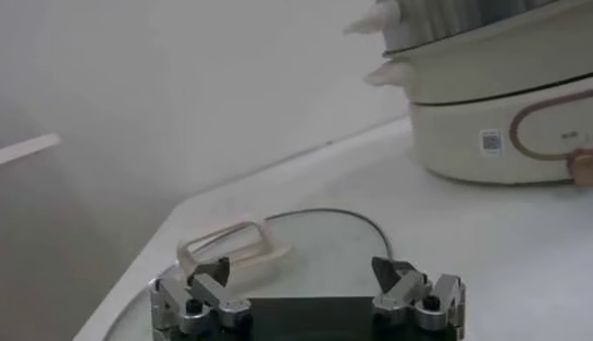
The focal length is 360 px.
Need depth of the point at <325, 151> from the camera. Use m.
0.703 m
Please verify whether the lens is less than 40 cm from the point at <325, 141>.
no
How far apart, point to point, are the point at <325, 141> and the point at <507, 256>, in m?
0.512 m
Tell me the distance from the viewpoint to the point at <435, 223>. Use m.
0.324 m
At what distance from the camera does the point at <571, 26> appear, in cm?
25.5 cm
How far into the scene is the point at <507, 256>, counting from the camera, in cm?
25.3 cm
